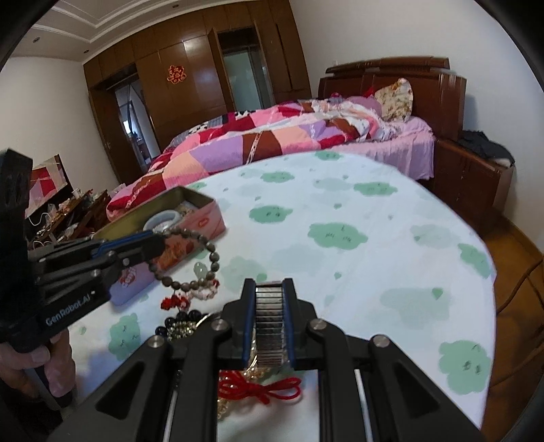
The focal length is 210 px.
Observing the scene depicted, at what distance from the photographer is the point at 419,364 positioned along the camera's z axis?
0.09m

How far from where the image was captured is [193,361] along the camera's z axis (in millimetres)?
53

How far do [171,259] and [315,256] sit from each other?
0.578 feet

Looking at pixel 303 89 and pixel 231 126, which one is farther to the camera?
pixel 303 89

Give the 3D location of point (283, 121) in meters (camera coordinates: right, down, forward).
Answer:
(0.100, -0.637, 1.074)

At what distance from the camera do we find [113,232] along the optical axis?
298 mm

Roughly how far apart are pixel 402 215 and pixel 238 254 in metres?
0.21

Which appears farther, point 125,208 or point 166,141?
point 166,141

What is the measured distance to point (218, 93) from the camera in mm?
2642

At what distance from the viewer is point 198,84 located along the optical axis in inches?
96.78

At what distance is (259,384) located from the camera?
120 millimetres

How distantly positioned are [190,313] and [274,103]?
3.38 meters

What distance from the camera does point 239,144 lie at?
0.89 m

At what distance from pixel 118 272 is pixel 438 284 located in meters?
0.26

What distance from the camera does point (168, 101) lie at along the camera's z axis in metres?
2.47

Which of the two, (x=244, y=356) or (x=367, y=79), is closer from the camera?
(x=244, y=356)

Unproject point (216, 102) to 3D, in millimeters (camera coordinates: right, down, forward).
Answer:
(-755, -2001, 2716)
